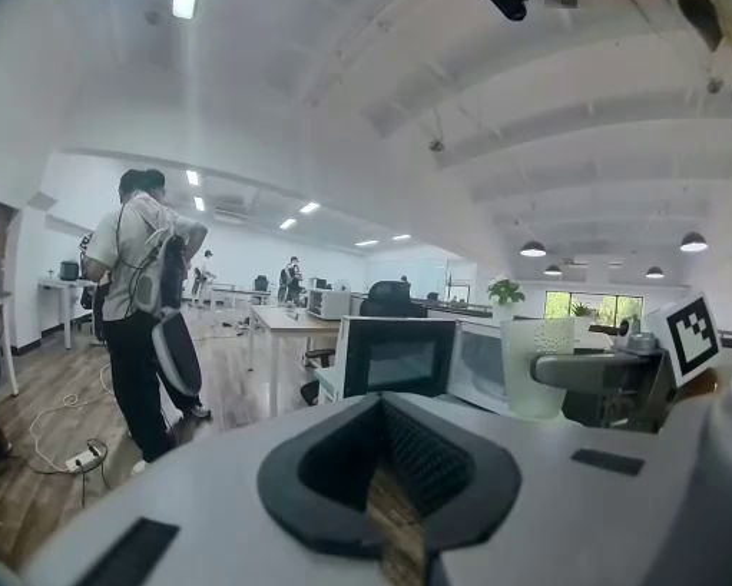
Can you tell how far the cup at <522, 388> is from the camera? About 0.5 feet.
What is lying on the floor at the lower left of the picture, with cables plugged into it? A white power strip
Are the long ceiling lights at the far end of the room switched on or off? Switched on
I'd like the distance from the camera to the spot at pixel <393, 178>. About 10.8 feet.
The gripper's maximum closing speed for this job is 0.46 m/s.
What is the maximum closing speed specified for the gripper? 0.46 m/s
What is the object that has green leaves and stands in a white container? It is a potted plant.
